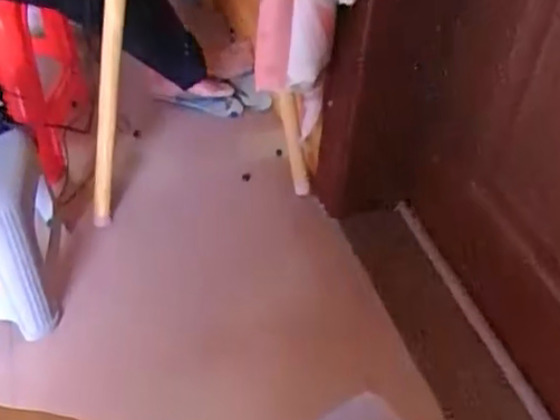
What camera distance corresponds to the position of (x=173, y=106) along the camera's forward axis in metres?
1.911

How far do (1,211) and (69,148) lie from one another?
365 millimetres

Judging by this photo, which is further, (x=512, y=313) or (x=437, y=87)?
(x=512, y=313)

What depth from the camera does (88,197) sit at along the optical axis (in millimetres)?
1539

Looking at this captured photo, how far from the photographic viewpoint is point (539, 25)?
3.712 feet

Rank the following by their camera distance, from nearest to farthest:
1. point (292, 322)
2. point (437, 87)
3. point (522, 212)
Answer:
point (437, 87)
point (522, 212)
point (292, 322)

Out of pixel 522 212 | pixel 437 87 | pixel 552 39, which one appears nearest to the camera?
pixel 552 39

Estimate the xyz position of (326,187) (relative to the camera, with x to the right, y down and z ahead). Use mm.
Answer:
(107, -54, 1662)

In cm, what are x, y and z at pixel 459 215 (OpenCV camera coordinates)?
(38.9, 1.0, 157.0)

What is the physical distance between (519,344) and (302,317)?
1.602 feet

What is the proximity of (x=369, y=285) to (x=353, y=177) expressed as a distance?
0.838 feet

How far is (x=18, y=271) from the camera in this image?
3.920 ft

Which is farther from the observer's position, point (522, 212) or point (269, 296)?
point (269, 296)

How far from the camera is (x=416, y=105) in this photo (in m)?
1.427

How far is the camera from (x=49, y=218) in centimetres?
148.2

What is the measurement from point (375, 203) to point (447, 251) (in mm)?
195

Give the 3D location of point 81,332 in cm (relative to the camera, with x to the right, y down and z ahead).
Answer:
(-47.5, 29.3, 169.8)

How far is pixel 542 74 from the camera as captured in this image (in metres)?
1.228

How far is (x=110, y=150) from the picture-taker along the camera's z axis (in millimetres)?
1475

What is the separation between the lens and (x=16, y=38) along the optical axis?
56.15 inches

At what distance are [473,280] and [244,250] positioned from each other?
0.535 meters

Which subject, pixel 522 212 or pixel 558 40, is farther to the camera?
pixel 522 212

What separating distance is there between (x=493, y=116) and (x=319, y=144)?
1.223 feet
